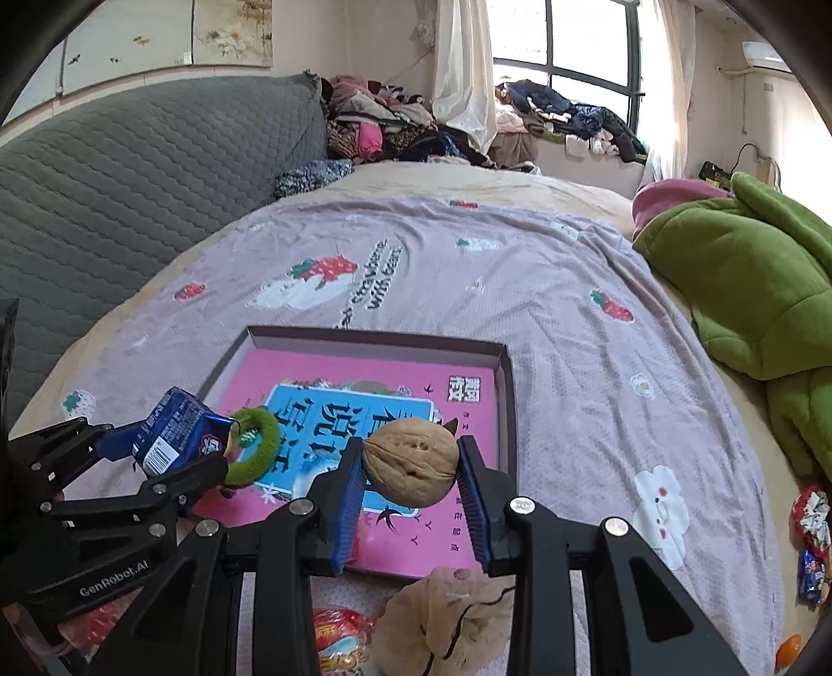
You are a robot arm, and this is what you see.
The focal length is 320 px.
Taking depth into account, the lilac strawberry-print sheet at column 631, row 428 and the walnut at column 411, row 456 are 271 mm apart.
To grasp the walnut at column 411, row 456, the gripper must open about 31 mm.
